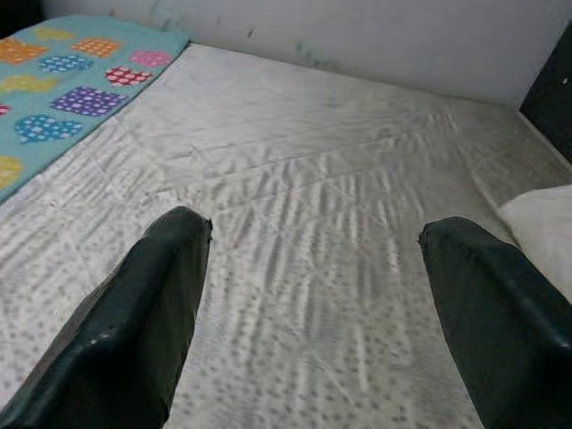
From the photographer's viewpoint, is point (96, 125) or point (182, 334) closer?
point (182, 334)

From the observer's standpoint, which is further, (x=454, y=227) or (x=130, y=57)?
(x=130, y=57)

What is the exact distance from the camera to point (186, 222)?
0.294ft

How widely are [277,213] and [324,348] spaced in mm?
263

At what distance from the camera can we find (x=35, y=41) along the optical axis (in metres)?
1.064

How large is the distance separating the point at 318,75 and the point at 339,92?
0.437 ft

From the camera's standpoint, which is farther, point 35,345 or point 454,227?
point 35,345

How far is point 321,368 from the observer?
452 mm

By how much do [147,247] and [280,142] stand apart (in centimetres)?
79.8

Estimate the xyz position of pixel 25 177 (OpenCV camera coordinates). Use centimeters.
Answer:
(-44.9, -6.2, 62.8)

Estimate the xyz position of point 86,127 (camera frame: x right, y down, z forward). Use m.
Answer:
(-0.428, -0.183, 0.779)

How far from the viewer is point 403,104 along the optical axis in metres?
1.171

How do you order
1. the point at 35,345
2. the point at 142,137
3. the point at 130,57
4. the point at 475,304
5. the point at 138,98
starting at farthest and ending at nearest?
the point at 130,57, the point at 138,98, the point at 142,137, the point at 35,345, the point at 475,304

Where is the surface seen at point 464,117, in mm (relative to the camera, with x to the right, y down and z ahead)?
(561, -303, 1159)

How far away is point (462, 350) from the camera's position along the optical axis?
8.3 cm

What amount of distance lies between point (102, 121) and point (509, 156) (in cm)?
103.6

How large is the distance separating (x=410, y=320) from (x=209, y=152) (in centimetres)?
50.9

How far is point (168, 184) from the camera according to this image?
67.4cm

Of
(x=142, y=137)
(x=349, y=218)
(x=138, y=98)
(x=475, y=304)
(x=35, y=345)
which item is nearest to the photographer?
(x=475, y=304)

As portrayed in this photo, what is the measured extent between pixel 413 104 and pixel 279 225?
30.94 inches

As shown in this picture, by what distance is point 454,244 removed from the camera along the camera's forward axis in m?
0.087

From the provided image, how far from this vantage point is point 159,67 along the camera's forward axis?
3.531 ft

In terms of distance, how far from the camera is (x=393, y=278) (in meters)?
0.589
